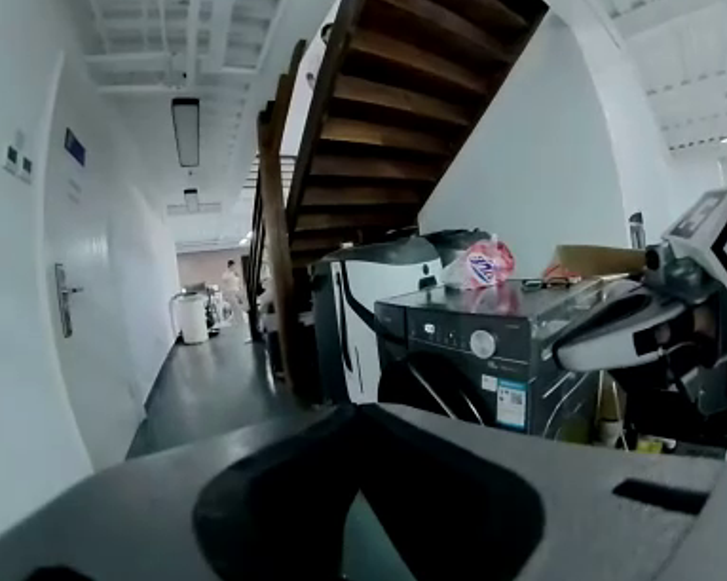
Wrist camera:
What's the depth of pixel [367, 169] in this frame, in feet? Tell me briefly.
I'd say 6.6 feet.
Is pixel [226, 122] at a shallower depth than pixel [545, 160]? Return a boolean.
false
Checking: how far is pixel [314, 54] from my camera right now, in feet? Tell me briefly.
4.9 feet or so.
